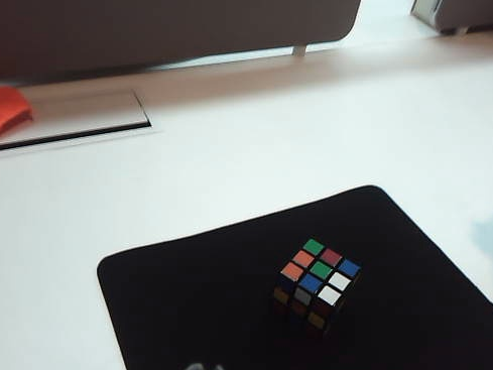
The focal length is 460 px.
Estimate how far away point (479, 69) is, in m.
0.893
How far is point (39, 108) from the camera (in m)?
0.637
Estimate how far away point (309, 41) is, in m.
0.815
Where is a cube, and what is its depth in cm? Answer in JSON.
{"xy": [317, 279], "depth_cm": 40.7}
